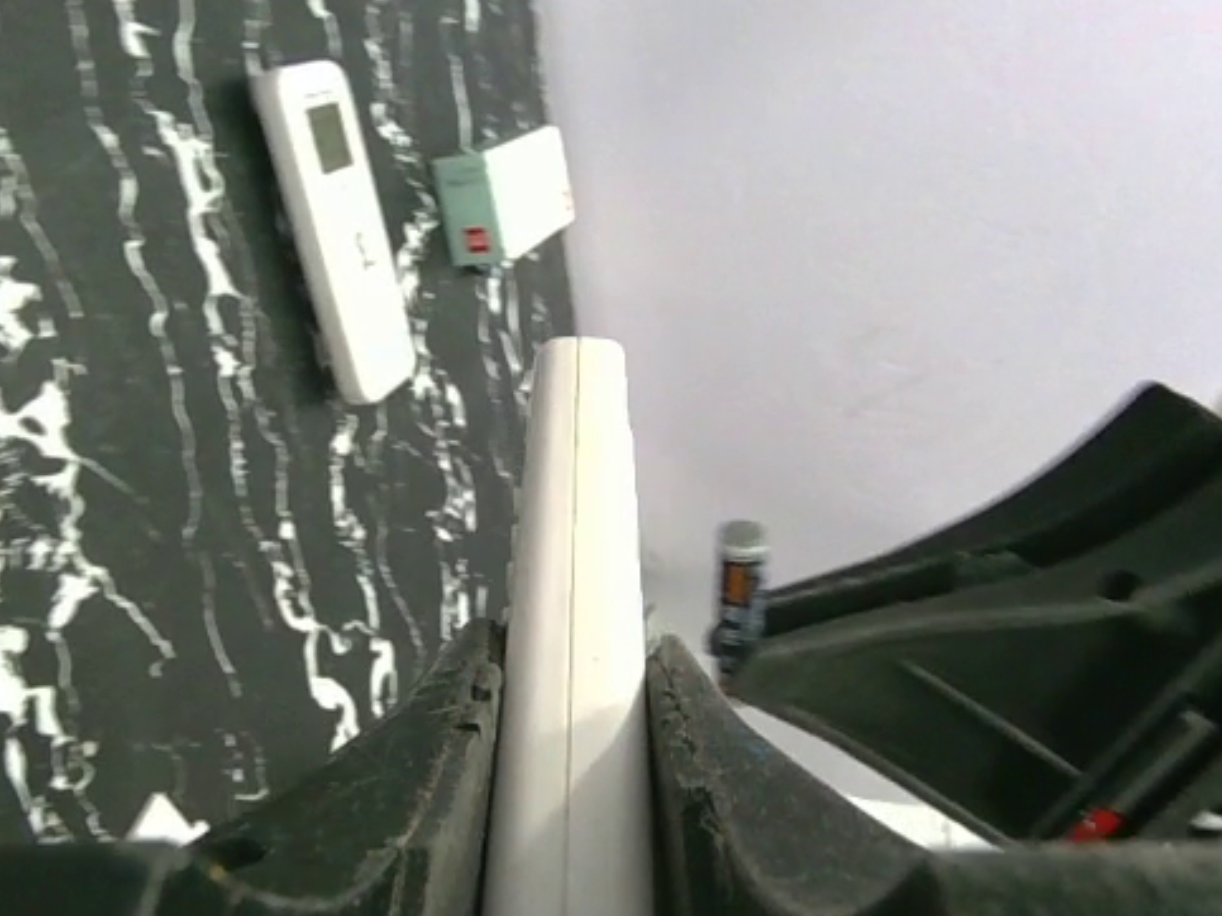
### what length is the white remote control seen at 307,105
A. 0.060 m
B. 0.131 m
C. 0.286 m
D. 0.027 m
B

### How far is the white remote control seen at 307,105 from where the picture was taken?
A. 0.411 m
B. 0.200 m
A

